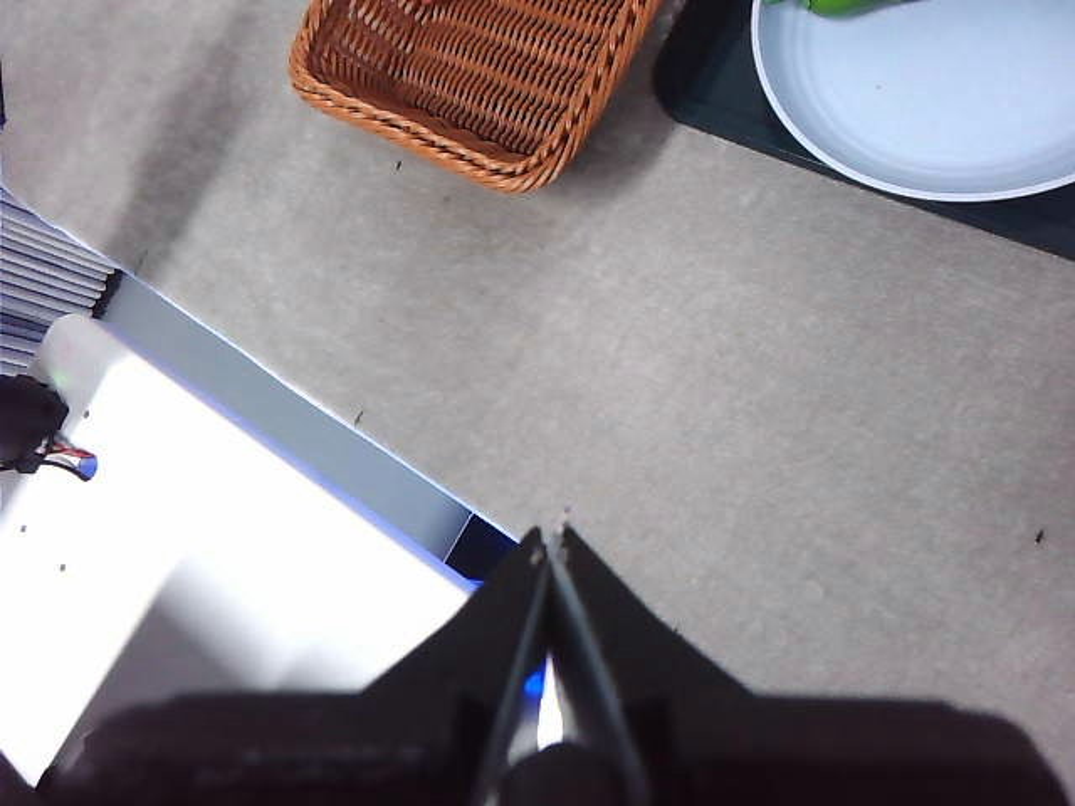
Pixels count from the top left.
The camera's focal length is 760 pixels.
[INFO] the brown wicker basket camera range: 0.438 m
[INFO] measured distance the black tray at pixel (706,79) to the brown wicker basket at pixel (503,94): 0.116 m
